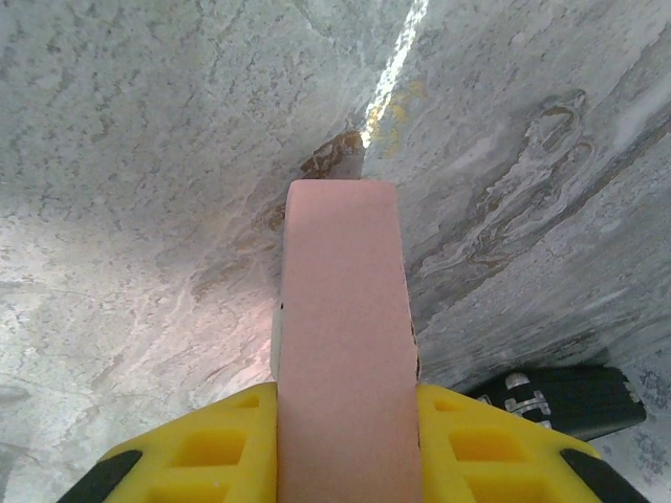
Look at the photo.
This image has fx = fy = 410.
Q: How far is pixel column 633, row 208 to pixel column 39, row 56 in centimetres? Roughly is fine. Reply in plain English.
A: Somewhere around 24 cm.
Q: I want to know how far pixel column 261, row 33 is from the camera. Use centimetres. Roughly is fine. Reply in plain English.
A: 9 cm from the camera.
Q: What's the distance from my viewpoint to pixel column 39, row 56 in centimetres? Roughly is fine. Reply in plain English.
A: Pixel column 39, row 56 sits about 9 cm away.
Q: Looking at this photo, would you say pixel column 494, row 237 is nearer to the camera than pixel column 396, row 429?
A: no
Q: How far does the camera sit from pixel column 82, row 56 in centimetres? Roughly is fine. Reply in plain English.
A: 9 cm or so.
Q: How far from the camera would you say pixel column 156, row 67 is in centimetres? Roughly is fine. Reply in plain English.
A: Maybe 9 cm.
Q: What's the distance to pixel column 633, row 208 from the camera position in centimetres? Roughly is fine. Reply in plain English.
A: 20 cm from the camera.
